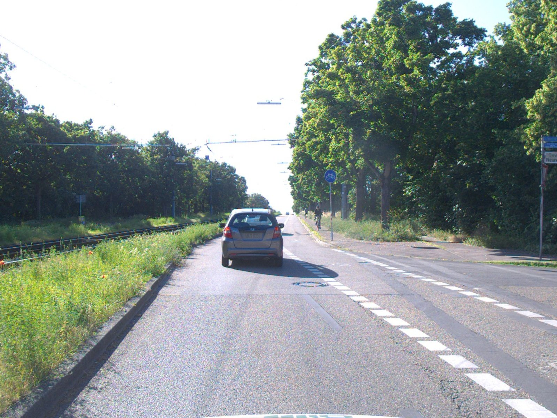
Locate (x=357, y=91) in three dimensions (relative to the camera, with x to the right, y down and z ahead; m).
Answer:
(3.52, -5.01, 25.14)

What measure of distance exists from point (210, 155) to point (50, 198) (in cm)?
2509

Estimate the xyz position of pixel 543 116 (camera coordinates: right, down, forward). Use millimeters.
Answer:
(8734, -2913, 18494)

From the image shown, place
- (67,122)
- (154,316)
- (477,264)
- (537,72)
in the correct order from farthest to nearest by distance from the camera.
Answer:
(67,122) → (537,72) → (477,264) → (154,316)

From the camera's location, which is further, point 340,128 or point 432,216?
point 432,216

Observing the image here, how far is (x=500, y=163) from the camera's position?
21.2 metres

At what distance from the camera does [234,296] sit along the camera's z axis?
32.0 ft

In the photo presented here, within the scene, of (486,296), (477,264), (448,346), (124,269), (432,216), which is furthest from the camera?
(432,216)

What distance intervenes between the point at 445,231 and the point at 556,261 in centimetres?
1000

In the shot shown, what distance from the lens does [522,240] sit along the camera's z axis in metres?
20.7

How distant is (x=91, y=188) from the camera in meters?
76.5

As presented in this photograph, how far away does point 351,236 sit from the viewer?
2775 centimetres

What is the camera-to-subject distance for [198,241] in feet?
78.1

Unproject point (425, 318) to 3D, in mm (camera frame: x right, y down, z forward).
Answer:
(2059, 1455, 7849)

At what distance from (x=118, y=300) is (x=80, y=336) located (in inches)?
84.3

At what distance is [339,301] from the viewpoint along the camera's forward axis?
9.27 m

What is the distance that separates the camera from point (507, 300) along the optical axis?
9655 mm

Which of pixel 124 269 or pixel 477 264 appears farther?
pixel 477 264

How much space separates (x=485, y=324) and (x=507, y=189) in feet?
52.9

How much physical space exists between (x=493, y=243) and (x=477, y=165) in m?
6.76

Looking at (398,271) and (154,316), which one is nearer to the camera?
(154,316)

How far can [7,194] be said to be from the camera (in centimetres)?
5210

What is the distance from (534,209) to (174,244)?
13499 mm
